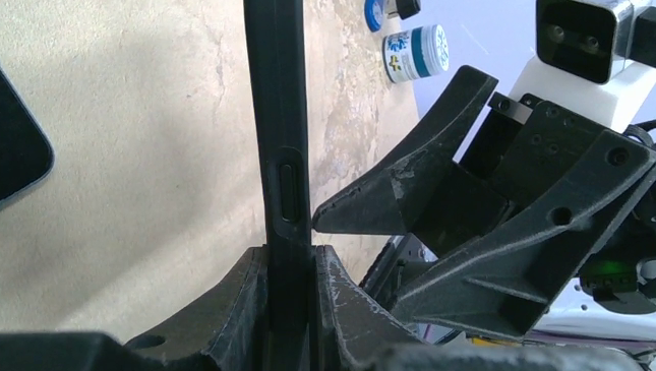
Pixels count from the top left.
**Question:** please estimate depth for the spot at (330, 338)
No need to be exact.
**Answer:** Approx. 7 cm

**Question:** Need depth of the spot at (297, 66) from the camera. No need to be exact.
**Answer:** Approx. 9 cm

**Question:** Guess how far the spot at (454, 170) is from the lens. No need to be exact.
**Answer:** Approx. 24 cm

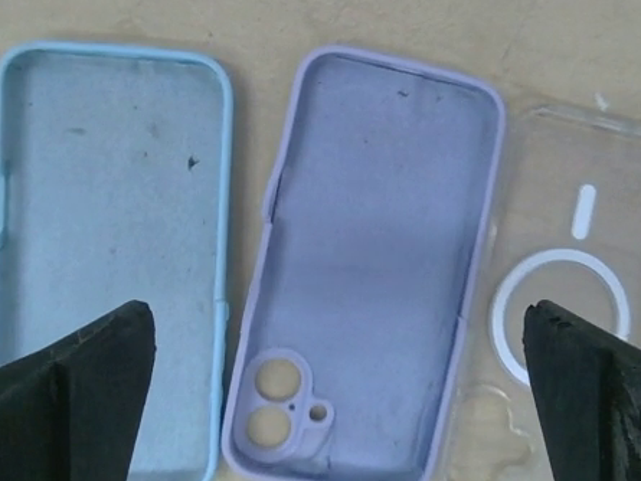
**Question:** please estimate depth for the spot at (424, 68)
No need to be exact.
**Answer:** Approx. 22 cm

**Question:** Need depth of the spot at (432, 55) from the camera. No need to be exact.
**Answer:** Approx. 23 cm

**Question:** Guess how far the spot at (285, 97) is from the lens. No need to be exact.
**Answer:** Approx. 22 cm

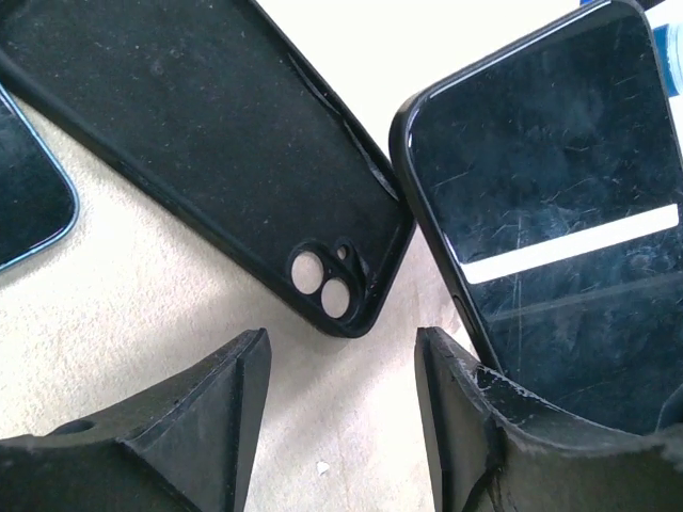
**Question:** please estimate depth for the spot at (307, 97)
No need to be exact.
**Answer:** Approx. 18 cm

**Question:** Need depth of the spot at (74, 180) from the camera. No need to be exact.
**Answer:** Approx. 13 cm

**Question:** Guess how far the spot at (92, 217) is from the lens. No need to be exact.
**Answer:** Approx. 13 cm

